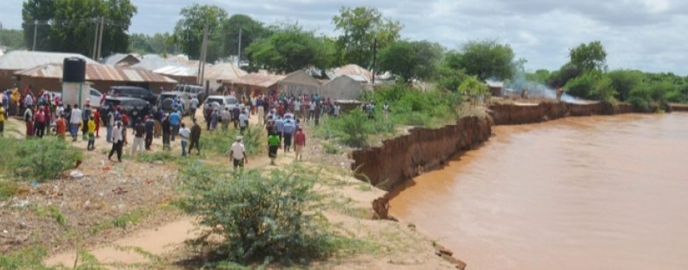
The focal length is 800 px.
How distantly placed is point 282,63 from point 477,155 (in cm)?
2562

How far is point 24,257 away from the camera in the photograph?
12.8 meters

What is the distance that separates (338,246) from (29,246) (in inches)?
212

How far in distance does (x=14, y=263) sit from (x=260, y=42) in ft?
221

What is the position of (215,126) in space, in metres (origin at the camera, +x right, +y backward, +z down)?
(-4.85, -29.93, -0.33)

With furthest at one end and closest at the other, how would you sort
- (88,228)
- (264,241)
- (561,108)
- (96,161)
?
(561,108) → (96,161) → (88,228) → (264,241)

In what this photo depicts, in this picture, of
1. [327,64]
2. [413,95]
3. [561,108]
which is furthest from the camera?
[561,108]

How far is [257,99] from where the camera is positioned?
124 feet

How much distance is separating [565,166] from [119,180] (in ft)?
84.0

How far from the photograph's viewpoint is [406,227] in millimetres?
15832

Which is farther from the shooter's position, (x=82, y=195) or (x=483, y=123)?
(x=483, y=123)

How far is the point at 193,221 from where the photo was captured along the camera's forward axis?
1399 cm

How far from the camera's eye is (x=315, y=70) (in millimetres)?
63038

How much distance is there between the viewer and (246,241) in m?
12.5

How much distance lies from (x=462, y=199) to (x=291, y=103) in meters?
12.3

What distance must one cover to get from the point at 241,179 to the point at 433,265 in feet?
10.9

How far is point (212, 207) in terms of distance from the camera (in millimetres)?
12804

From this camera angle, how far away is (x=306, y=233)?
12595 millimetres

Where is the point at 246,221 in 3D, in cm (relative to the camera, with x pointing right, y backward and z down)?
(-154, -1257, 137)

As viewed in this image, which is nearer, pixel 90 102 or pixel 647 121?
pixel 90 102

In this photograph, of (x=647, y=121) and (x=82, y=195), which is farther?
(x=647, y=121)

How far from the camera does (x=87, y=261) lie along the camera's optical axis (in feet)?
38.7

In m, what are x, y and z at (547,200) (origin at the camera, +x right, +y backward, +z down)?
(7.18, -28.16, 2.30)
